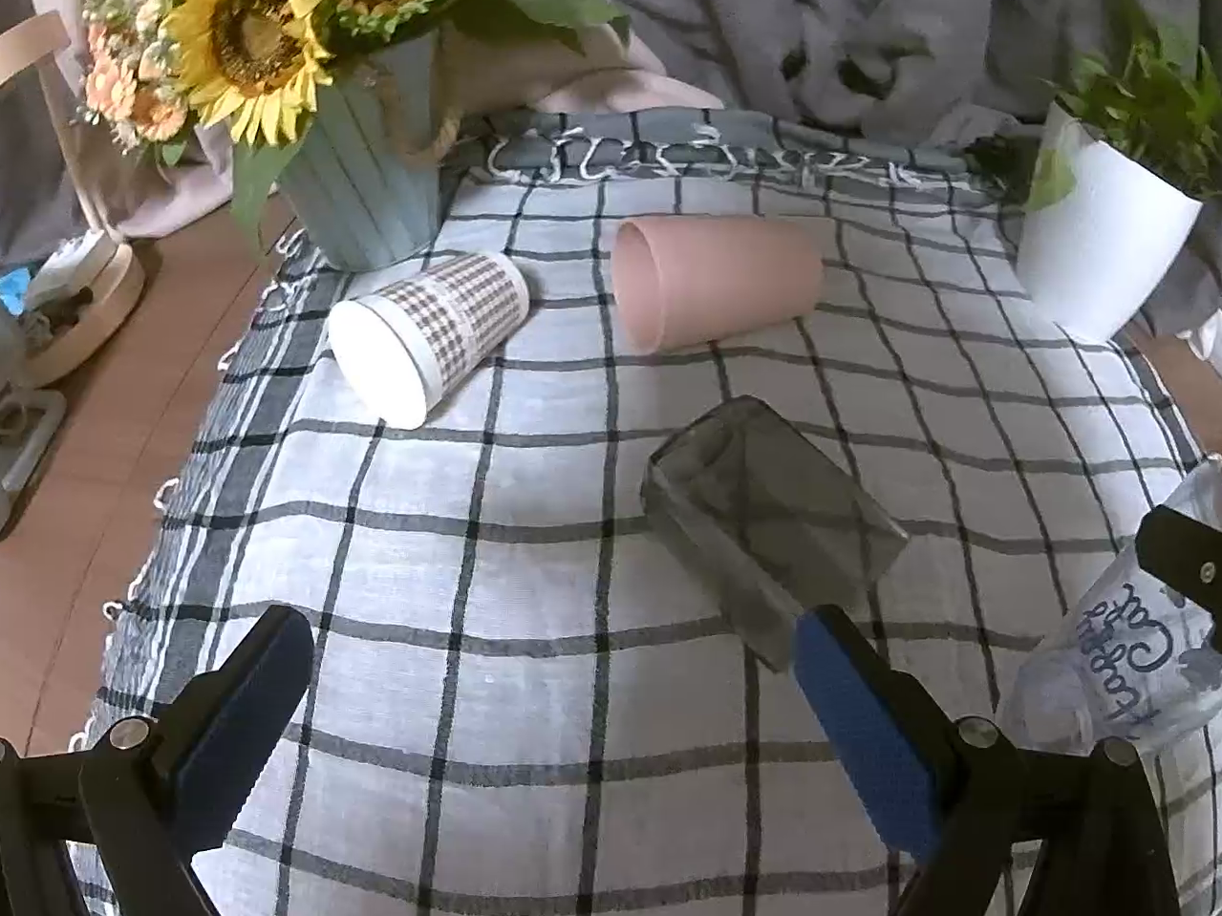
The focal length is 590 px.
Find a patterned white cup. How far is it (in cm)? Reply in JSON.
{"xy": [407, 340], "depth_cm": 26.1}
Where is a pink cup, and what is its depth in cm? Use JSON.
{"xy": [689, 279], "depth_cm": 27.3}
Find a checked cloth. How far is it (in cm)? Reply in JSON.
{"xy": [540, 800], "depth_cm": 19.0}
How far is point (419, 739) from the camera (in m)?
0.207
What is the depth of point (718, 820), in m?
0.178
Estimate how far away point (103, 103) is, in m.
0.193
